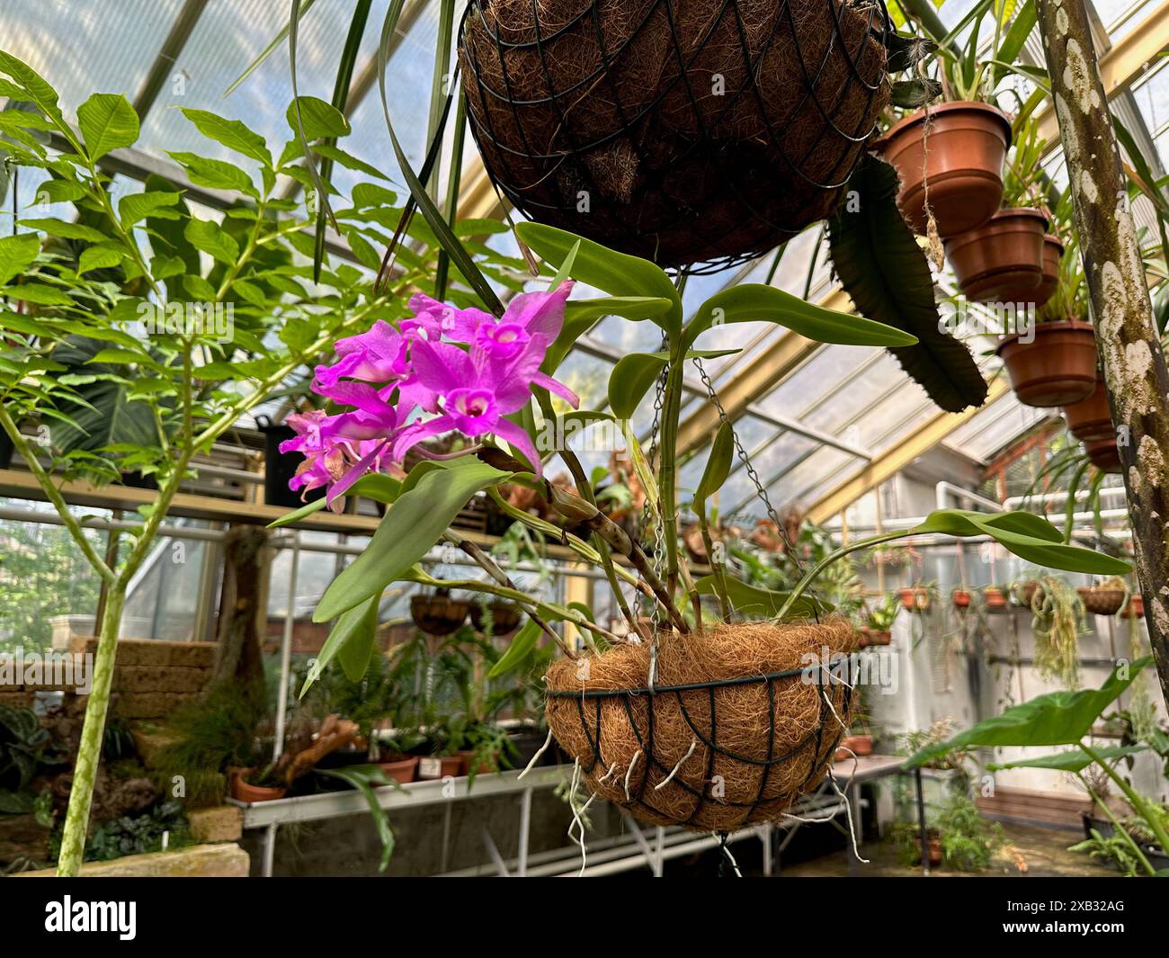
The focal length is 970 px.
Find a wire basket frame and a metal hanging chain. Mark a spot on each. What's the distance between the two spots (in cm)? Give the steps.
Wire basket frame: pixel (700, 789), depth ≈ 74.6 cm
Metal hanging chain: pixel (748, 466), depth ≈ 91.2 cm
Offset in the image plane ≈ 25.8 cm
Depth offset = 91.2 − 74.6 = 16.6 cm
Distance = √(offset in the image plane² + depth offset²) = √(25.8² + 16.6²) = 30.7 cm
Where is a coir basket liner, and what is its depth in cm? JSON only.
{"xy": [708, 721], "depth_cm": 72.3}
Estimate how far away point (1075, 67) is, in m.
0.89
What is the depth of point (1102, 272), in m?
0.87
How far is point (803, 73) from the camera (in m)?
0.72
